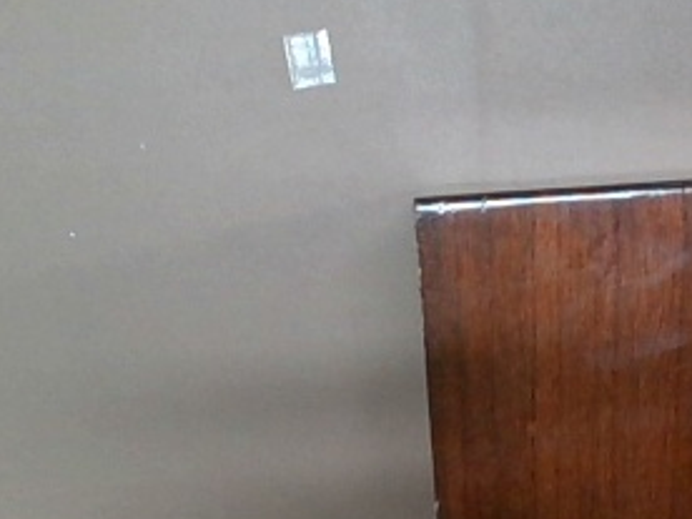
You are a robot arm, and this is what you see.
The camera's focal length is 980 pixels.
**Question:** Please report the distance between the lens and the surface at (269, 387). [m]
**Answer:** 0.569 meters

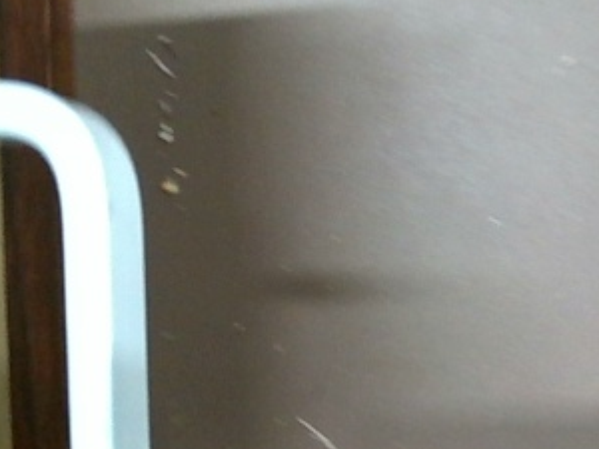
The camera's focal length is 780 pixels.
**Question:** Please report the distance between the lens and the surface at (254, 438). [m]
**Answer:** 0.274 meters

